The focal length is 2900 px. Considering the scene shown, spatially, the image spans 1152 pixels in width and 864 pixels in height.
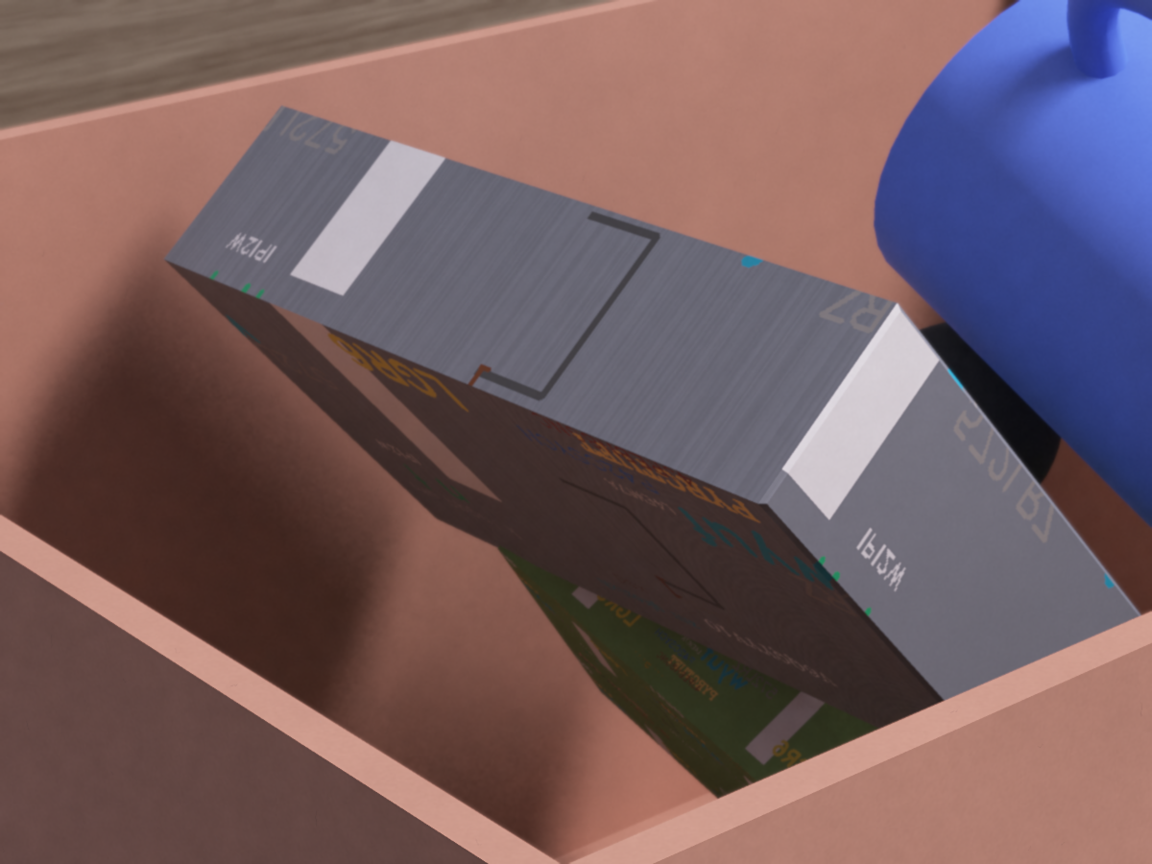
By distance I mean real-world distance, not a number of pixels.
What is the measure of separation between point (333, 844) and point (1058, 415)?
251 millimetres

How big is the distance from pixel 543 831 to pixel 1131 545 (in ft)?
0.579

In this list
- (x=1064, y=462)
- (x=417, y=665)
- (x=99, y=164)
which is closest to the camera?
(x=99, y=164)

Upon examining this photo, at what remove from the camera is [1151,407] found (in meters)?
0.528

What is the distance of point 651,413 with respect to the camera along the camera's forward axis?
0.474 m

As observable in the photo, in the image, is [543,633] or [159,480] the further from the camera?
[543,633]

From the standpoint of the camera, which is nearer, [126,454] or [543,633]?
[126,454]

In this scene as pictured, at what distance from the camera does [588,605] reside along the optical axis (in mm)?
605

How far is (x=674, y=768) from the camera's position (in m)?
0.756

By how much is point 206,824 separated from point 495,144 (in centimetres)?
31.4

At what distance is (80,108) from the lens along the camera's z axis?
460.1cm

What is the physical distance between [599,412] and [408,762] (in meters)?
0.233

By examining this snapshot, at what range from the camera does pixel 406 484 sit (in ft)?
2.051

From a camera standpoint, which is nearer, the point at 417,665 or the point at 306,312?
the point at 306,312

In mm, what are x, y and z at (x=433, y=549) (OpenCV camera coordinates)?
(-33, 28, 680)

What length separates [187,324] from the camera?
61.6 cm

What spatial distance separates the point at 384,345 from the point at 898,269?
0.401 feet

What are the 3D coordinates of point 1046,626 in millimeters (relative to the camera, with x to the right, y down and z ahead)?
(82, 34, 503)

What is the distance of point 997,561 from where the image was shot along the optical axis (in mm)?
490

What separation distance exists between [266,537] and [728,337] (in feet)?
0.657

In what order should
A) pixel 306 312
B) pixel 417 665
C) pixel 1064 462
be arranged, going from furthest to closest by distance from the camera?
pixel 1064 462 > pixel 417 665 > pixel 306 312

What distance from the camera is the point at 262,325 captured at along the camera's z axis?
572 mm

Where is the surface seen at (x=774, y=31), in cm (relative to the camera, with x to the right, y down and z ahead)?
(4.8, -9.7, 70.2)
